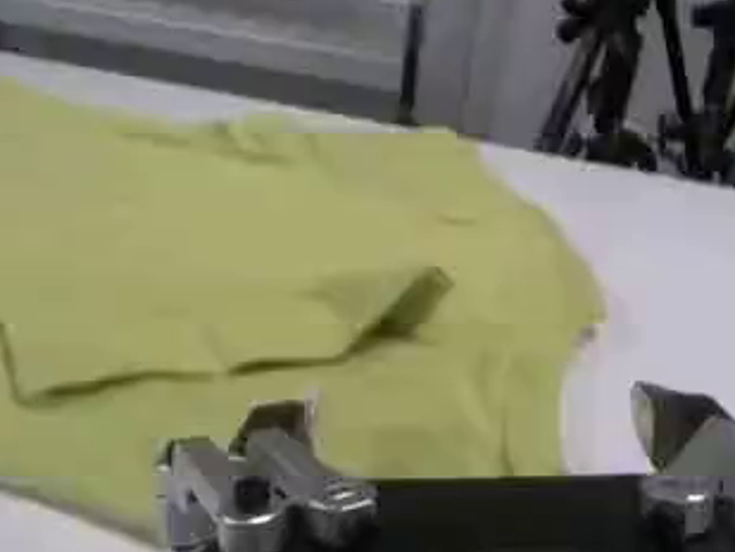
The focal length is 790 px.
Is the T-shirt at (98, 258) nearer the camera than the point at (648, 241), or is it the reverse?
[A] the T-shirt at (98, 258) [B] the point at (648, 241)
A

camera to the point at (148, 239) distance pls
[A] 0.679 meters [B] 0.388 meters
B

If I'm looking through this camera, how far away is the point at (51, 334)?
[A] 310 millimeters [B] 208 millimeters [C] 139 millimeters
A

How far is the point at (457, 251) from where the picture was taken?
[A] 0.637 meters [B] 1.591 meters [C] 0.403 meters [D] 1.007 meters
C

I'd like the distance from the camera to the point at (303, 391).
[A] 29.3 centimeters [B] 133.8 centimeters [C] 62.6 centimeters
A

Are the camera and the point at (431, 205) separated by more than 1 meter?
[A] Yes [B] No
B

